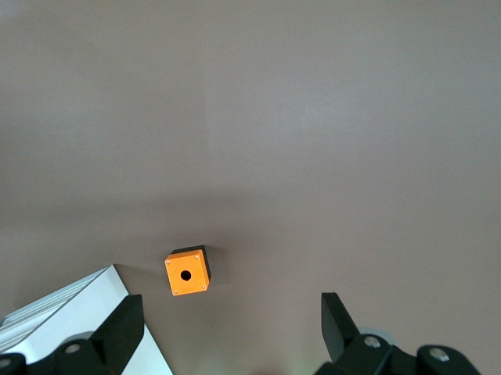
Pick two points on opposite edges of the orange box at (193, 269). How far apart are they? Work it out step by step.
Actual size ≈ 8.5 cm
Edges: (167, 275), (208, 266)
Apparent size = √((208 - 167)² + (275 - 266)²) = 42 px
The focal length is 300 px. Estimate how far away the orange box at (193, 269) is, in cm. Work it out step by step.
Depth = focal length · actual size / apparent size = 300 · 8.5 / 42 = 60.7 cm
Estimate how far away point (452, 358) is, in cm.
9.2
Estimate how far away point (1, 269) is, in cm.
68.4
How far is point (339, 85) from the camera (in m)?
0.606
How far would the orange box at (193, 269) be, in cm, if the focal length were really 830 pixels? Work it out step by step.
Depth = focal length · actual size / apparent size = 830 · 8.5 / 42 = 168.0 cm
